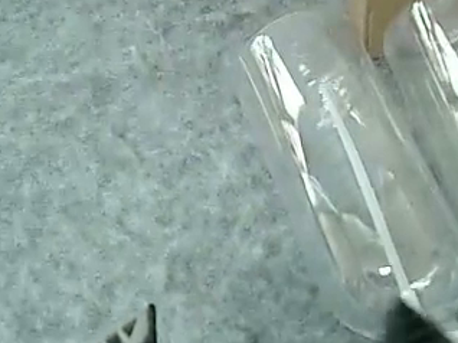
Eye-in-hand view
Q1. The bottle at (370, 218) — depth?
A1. 190 mm

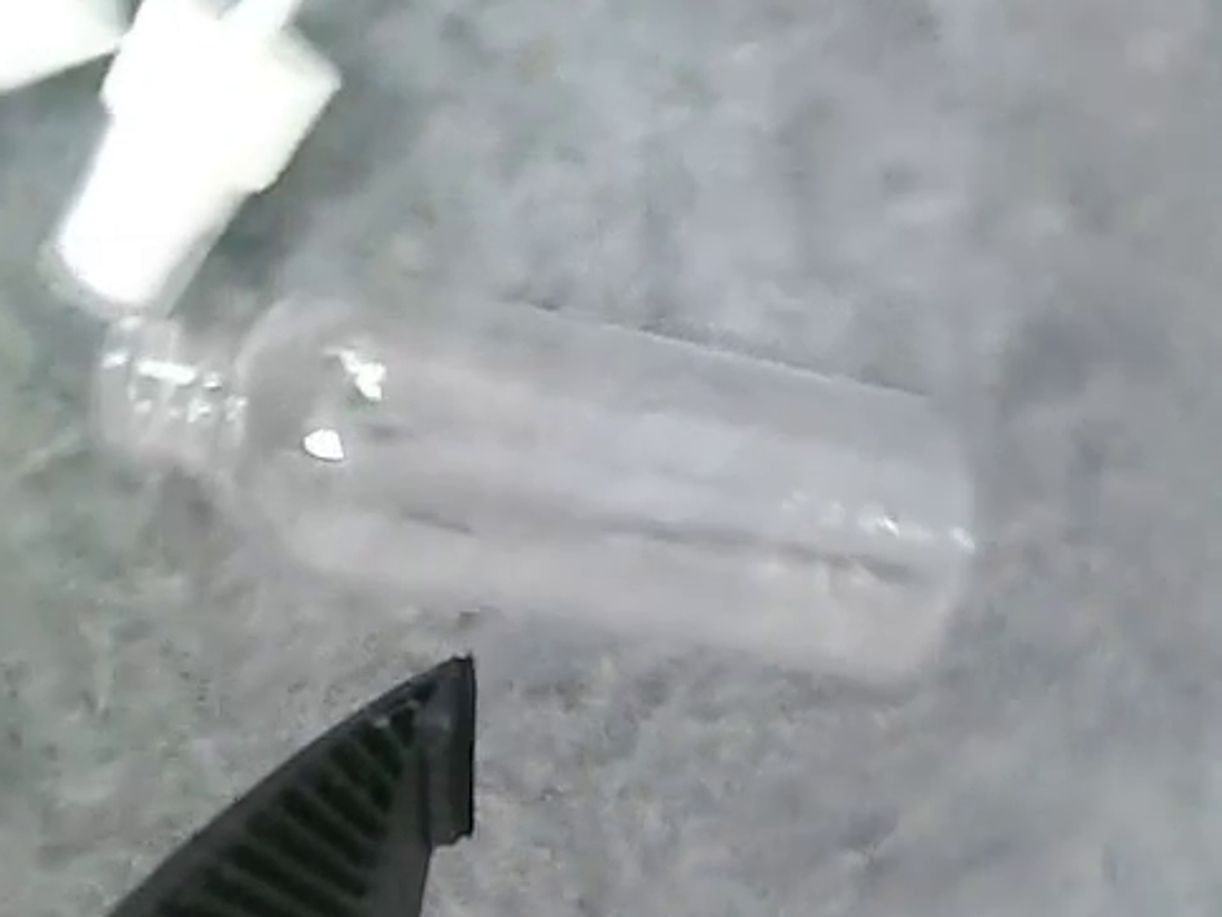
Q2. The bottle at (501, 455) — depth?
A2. 182 mm

